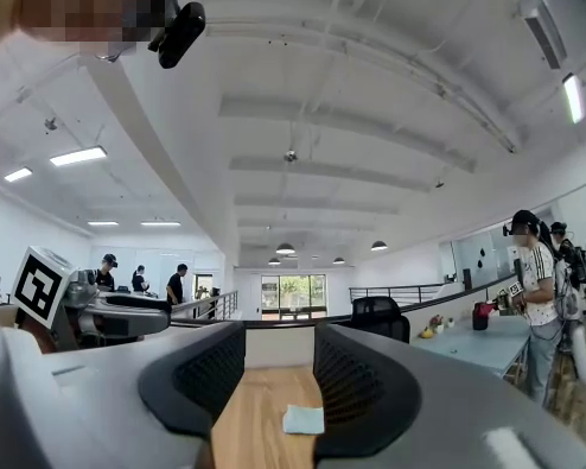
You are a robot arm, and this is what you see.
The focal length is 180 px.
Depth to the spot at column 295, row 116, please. approximately 96.2 in
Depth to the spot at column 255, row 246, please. approximately 271.4 in
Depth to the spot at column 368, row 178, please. approximately 167.9 in
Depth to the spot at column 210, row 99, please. approximately 72.2 in
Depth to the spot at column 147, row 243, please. approximately 190.6 in
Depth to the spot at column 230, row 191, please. approximately 180.1 in
